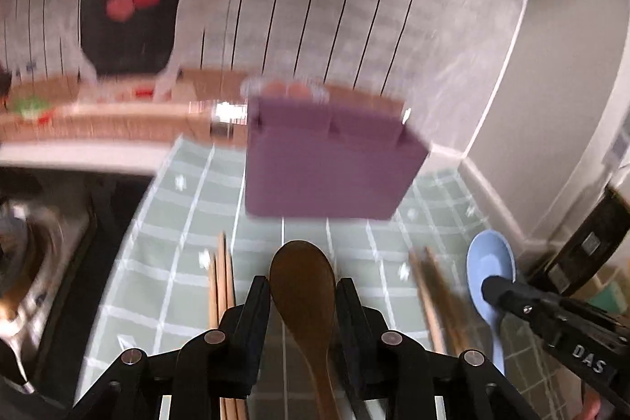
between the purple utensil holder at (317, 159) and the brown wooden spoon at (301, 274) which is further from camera The purple utensil holder is the more distant one.
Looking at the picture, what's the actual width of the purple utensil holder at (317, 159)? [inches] I'd say 5.1 in.
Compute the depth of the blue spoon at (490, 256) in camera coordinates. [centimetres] Maybe 16.1 cm.
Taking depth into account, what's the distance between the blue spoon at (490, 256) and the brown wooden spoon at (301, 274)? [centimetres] Somewhere around 13.4 cm.
